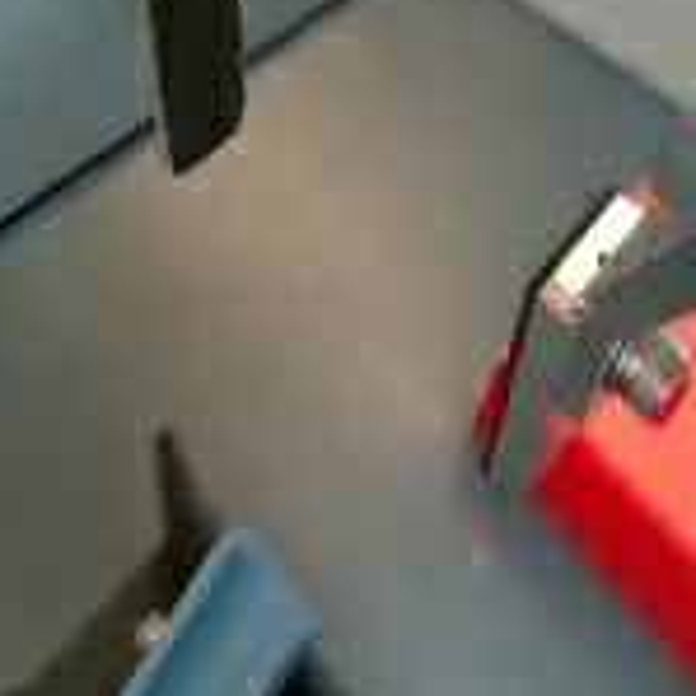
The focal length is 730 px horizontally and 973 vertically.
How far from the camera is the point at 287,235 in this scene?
411 mm

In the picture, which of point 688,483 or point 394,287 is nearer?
point 688,483

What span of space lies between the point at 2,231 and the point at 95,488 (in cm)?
13.0

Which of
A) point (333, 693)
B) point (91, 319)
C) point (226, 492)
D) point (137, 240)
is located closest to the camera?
point (333, 693)

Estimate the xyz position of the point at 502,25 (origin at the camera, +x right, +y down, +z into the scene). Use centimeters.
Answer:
(10.6, -16.7, 52.4)

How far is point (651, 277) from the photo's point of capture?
97 mm

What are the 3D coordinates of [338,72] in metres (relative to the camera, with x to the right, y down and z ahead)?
(-0.007, -0.132, 0.477)

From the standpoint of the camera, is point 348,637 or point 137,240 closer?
point 348,637

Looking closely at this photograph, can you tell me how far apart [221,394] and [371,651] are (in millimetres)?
119

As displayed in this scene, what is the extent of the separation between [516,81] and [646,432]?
23.7cm

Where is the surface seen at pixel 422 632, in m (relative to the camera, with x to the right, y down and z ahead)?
(0.033, 0.095, 0.321)

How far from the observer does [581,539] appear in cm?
34.8

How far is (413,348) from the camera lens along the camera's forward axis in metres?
0.390

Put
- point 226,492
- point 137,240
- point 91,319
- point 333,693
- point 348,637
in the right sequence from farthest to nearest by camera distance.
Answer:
point 137,240
point 91,319
point 226,492
point 348,637
point 333,693

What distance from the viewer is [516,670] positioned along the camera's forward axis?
0.320 metres

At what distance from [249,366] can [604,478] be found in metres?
0.172

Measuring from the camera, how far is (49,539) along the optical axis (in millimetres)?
312

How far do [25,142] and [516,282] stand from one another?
0.900ft

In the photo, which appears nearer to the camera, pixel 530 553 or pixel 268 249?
pixel 530 553

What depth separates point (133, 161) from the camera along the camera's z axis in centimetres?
41.8

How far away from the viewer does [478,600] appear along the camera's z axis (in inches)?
13.07

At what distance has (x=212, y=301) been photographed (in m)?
0.383

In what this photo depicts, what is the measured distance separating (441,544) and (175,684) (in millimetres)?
144
